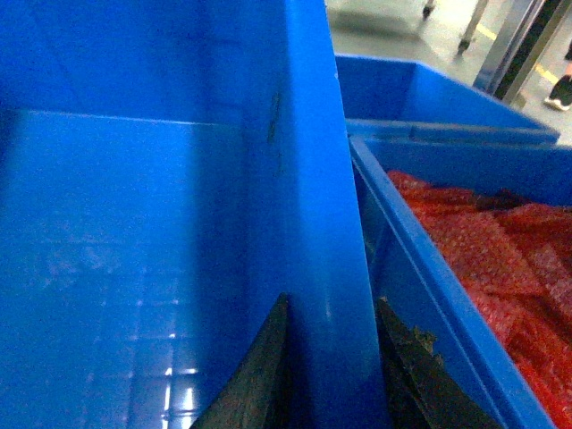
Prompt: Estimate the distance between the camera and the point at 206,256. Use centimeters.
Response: 25 cm.

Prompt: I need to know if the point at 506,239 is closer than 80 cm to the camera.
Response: Yes.

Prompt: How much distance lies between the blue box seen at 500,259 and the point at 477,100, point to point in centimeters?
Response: 48 cm.

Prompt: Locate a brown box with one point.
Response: Not in the image.

